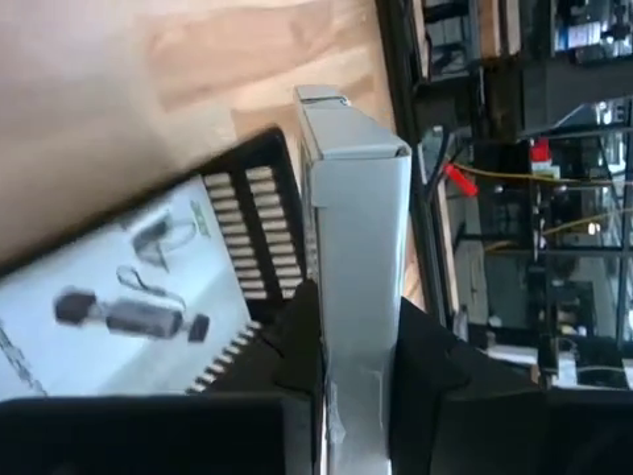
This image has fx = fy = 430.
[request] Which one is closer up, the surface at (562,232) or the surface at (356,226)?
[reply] the surface at (356,226)
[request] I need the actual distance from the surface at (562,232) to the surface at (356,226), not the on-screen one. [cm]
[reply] 457.7 cm
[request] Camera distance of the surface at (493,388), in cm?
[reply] 5.9 cm
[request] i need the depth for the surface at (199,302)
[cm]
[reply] 20.2 cm
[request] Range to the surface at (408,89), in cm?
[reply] 47.5 cm
